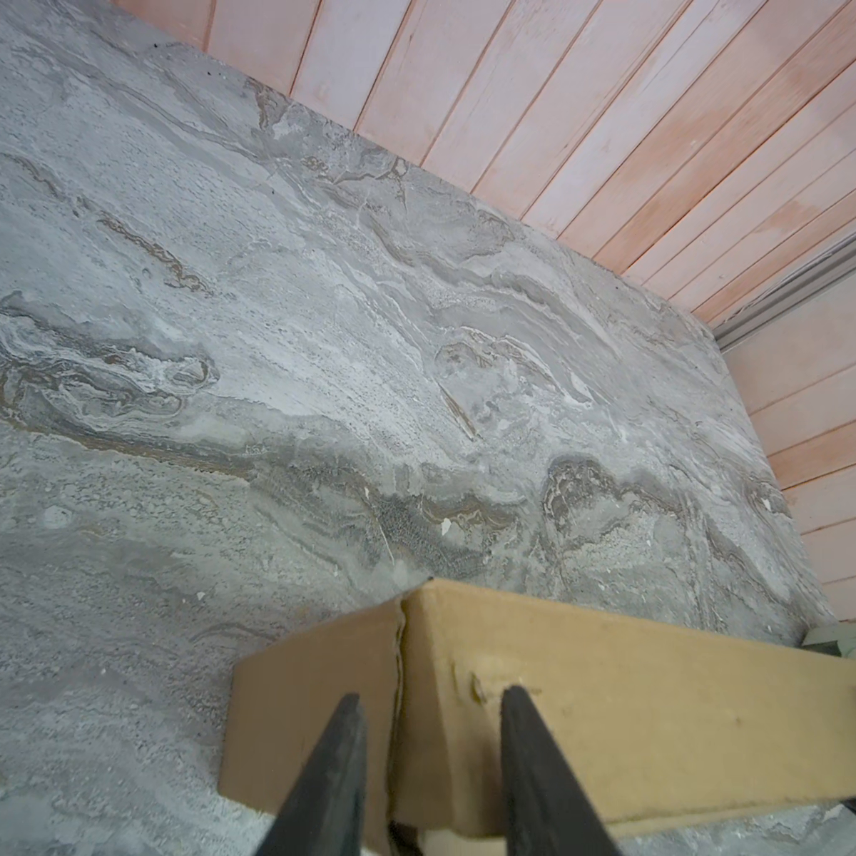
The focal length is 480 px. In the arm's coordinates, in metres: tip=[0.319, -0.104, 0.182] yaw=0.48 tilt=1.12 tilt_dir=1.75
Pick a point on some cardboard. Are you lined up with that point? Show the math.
Cardboard: pixel (700, 726)
Spot straight below the gripper: (412, 721)
Gap right in the picture ≈ 0.091 m
Gap up in the picture ≈ 0.001 m
Picture right, in the arm's axes = (cos(yaw), sin(yaw)) = (cos(0.48), sin(0.48)) = (0.887, 0.462)
Picture up, in the arm's axes = (-sin(yaw), cos(yaw)) = (-0.462, 0.887)
Move = gap right × picture right + gap up × picture up = 0.091 × (0.887, 0.462) + 0.001 × (-0.462, 0.887) = (0.080, 0.043) m
Target = tip + move = (0.319, -0.104) + (0.080, 0.043) = (0.399, -0.061) m
Length of the move = √(0.080² + 0.043²) = 0.091 m
Lined up (within 0.02 m)? 0.091 ≥ 0.02, so no
